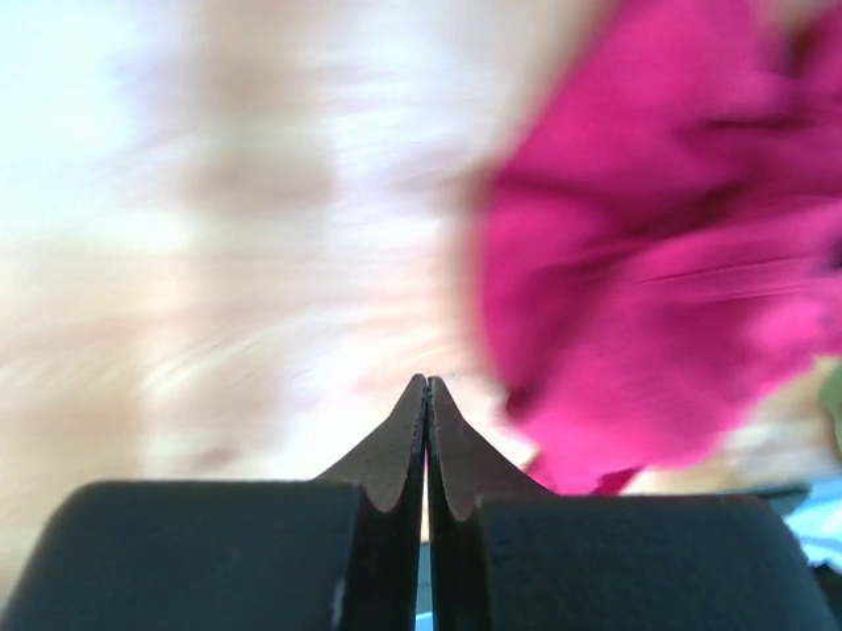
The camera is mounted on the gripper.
Q: sideways offset the red cloth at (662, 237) vs gripper
In millimetres, please.
A: Right by 83 millimetres.
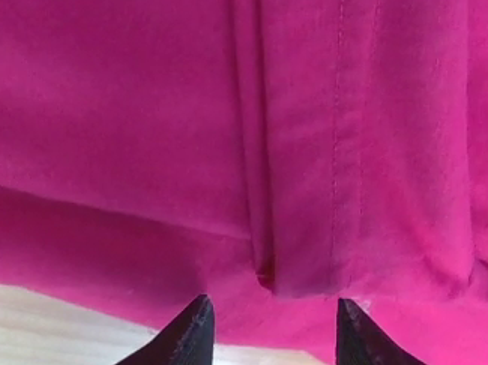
Q: sideways offset the red cloth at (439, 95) vs gripper
In millimetres, please.
A: Right by 40 millimetres.
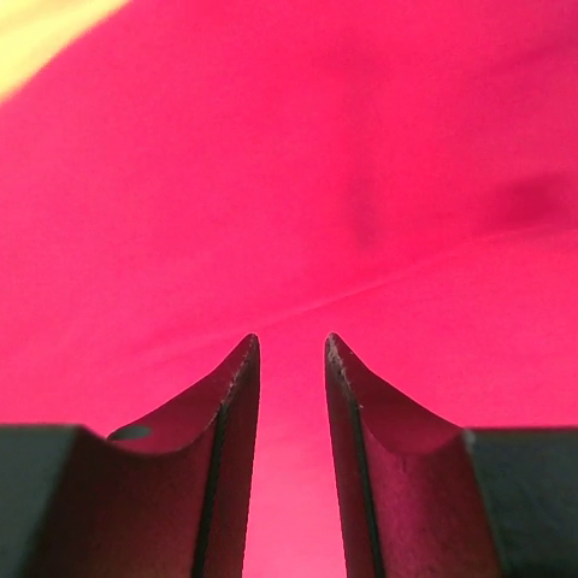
Q: sideways offset the red cloth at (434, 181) vs gripper
In millimetres, please.
A: Right by 49 millimetres.
